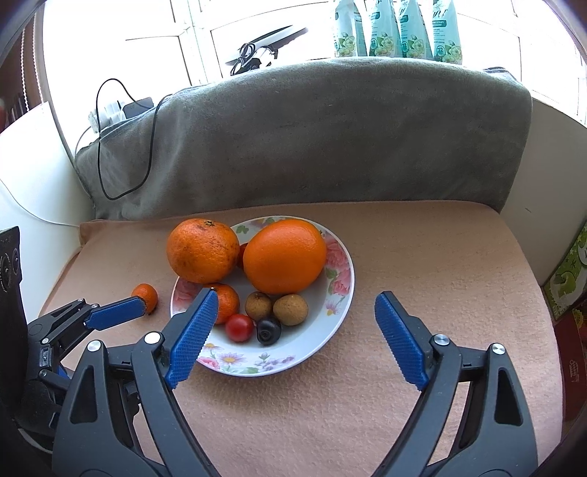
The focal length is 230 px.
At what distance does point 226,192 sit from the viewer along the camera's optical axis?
289 millimetres

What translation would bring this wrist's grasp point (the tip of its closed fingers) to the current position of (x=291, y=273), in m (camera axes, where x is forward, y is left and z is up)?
(0.049, 0.003, 0.003)

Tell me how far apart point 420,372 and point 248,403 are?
0.472ft

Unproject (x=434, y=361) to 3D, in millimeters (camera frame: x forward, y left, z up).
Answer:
(61, -51, -47)

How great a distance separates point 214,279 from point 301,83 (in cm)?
20.4

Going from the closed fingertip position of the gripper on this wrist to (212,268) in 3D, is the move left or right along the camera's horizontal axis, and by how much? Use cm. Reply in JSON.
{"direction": "left", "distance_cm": 7.1}

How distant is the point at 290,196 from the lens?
11.40 inches

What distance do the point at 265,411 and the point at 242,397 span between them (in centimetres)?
2.4

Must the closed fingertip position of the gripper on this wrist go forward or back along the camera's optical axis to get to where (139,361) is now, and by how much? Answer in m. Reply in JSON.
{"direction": "back", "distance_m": 0.075}

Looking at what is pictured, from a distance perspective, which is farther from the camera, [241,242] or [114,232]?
[114,232]

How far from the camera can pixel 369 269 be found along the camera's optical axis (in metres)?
0.216

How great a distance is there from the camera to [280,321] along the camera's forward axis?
7.07 inches

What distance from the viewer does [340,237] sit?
252mm

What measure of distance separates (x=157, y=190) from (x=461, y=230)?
42.3 centimetres

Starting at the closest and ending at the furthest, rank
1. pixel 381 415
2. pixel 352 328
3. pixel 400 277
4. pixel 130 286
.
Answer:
1. pixel 381 415
2. pixel 352 328
3. pixel 400 277
4. pixel 130 286

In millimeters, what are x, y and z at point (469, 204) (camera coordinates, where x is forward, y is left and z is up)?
(239, -240, 38)

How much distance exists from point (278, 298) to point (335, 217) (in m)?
0.128

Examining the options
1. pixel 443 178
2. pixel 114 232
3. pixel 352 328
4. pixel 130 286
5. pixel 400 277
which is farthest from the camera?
pixel 114 232

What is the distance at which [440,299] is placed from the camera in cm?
17.1

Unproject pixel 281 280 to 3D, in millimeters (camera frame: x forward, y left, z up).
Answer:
(180, 11, -39)

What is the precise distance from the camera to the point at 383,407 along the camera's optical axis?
11.8cm

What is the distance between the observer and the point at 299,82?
7.45 inches

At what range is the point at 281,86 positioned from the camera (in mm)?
194

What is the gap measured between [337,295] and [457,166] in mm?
210

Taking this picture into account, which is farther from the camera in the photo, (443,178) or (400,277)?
(443,178)

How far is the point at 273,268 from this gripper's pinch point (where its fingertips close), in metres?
0.053
